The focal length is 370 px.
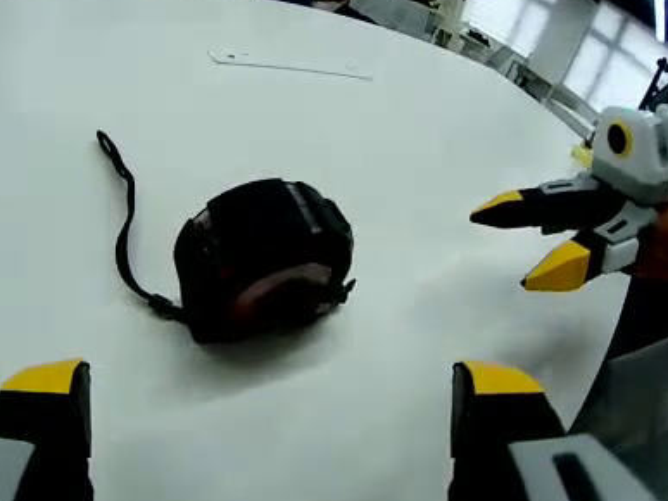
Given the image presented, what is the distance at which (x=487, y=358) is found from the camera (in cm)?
25.3

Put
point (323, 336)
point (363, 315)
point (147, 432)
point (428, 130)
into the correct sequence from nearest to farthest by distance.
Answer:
point (147, 432) < point (323, 336) < point (363, 315) < point (428, 130)

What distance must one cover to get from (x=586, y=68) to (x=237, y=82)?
18.323ft

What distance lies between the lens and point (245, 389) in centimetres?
17.5

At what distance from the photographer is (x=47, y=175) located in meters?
0.201

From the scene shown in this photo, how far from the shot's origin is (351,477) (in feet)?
0.533

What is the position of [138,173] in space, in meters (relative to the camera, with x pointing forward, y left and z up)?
(0.241, 0.146, 0.055)

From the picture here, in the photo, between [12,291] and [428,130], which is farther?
[428,130]

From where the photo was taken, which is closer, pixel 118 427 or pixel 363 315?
pixel 118 427

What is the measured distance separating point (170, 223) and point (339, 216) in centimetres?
12.1

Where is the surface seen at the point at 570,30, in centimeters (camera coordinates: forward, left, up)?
(378.2, -365.0, 301.2)

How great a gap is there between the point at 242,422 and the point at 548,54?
5.953 meters

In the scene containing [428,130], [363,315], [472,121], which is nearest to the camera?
[363,315]

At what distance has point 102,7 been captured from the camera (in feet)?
1.554

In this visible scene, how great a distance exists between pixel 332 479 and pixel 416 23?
209.3cm

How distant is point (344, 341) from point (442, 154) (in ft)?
1.159

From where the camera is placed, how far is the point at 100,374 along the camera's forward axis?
0.477ft

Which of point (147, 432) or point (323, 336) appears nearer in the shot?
point (147, 432)

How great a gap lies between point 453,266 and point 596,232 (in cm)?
13.2

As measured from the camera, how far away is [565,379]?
267 mm

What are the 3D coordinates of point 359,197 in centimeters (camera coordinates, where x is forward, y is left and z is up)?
(32.9, -2.4, 4.8)

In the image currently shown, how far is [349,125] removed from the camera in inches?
16.91

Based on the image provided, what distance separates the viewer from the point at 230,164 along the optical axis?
0.950 ft
